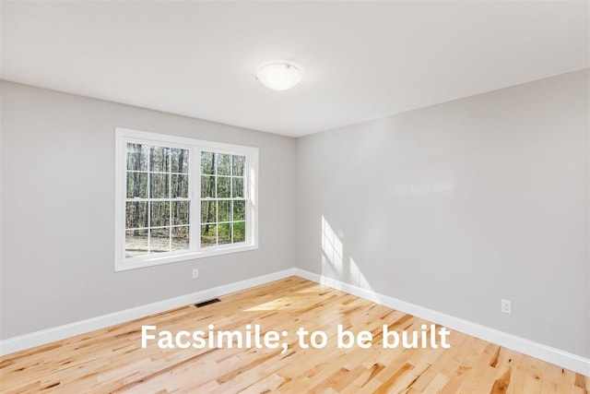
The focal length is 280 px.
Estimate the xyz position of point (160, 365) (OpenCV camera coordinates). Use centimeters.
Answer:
(-113, 143, 236)

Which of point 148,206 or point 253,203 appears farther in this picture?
point 253,203

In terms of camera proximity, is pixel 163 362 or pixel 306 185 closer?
pixel 163 362

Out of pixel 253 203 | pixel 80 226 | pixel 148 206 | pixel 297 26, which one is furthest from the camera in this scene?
pixel 253 203

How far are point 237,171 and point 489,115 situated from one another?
3.27 meters

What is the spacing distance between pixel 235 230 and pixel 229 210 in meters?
0.32

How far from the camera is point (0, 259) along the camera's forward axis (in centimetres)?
249

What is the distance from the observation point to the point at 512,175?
104 inches

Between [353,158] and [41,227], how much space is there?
3639 millimetres

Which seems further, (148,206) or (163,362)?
(148,206)

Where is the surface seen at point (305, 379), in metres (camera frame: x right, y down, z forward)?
(0.08, 1.44, 2.20)

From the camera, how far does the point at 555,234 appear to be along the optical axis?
2424 millimetres

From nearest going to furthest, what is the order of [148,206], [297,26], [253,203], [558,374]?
[297,26] < [558,374] < [148,206] < [253,203]

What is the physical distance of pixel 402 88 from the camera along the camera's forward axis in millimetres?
2705

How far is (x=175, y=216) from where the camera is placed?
367 centimetres

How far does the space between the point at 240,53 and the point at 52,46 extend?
131 centimetres

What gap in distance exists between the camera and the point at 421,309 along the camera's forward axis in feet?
10.7

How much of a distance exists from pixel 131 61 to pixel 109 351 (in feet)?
8.34

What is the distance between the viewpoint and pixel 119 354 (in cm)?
251

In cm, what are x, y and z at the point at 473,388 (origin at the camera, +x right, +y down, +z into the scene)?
(134, 143, 210)

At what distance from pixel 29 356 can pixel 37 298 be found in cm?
49

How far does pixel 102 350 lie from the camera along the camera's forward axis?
8.48ft

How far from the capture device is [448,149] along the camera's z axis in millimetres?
3076
